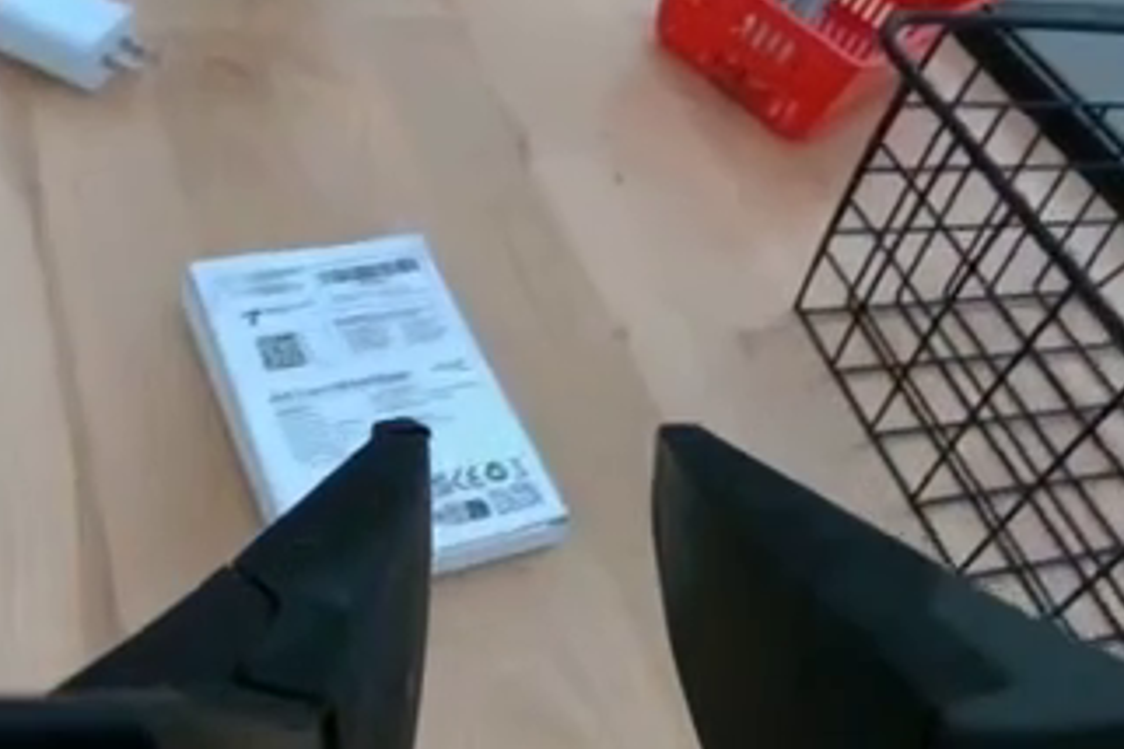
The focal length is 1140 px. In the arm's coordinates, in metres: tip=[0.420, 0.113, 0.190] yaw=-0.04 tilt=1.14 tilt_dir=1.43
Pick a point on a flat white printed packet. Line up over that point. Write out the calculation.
Flat white printed packet: pixel (365, 393)
Spot straight below the gripper: below the image
Offset right in the image ~ 0.010 m
Offset up in the image ~ 0.149 m
Image right, in the arm's axes = (cos(yaw), sin(yaw)) = (cos(-0.04), sin(-0.04)) = (0.999, -0.040)
Image up, in the arm's axes = (-sin(yaw), cos(yaw)) = (0.040, 0.999)
Move = offset right * image right + offset up * image up = 0.010 * (0.999, -0.040) + 0.149 * (0.040, 0.999) = (0.016, 0.148) m
Goal = tip + move = (0.420, 0.113) + (0.016, 0.148) = (0.436, 0.261) m
Length of the move = sqrt(0.016**2 + 0.148**2) = 0.149 m
Lined up before the move (within 0.02 m)? 0.149 >= 0.02, so no
